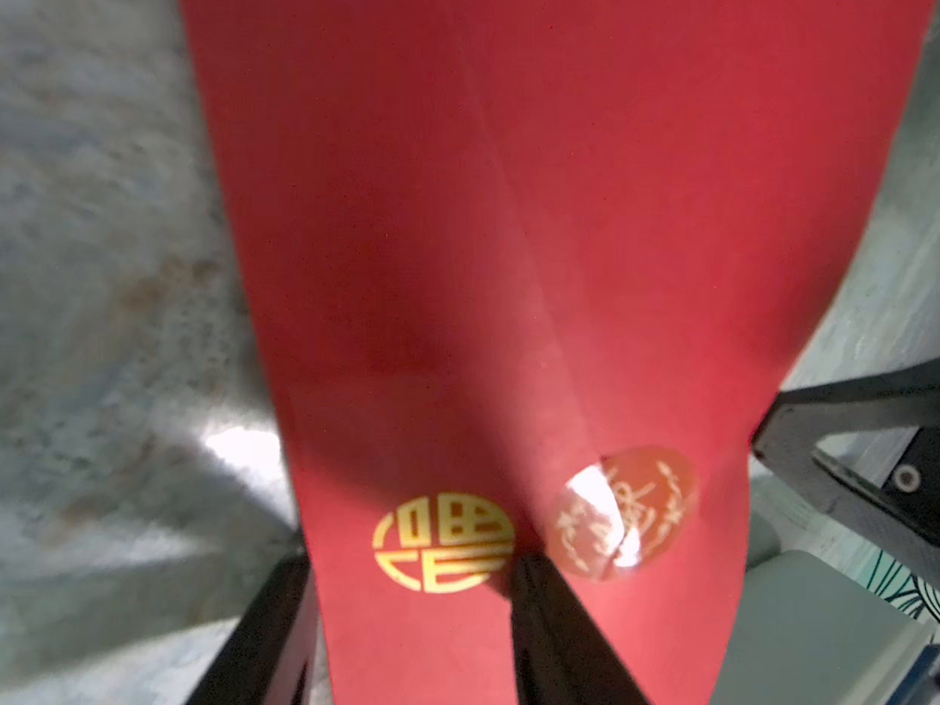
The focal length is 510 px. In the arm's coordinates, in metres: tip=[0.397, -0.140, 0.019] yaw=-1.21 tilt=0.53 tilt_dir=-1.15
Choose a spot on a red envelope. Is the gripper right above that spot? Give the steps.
Red envelope: pixel (554, 61)
Going straight down, the gripper lands at: (384, 528)
Error right in the image ≈ 0.018 m
Error up in the image ≈ 0.084 m
Image right, in the arm's axes = (cos(yaw), sin(yaw)) = (cos(-1.21), sin(-1.21)) = (0.353, -0.936)
Image up, in the arm's axes = (-sin(yaw), cos(yaw)) = (0.936, 0.353)
Move = error right · image right + error up · image up = 0.018 · (0.353, -0.936) + 0.084 · (0.936, 0.353) = (0.085, 0.013) m
Goal = tip + move = (0.397, -0.140) + (0.085, 0.013) = (0.482, -0.127) m
Length of the move = √(0.085² + 0.013²) = 0.086 m
Lined up (within 0.02 m)? 0.086 ≥ 0.02, so no
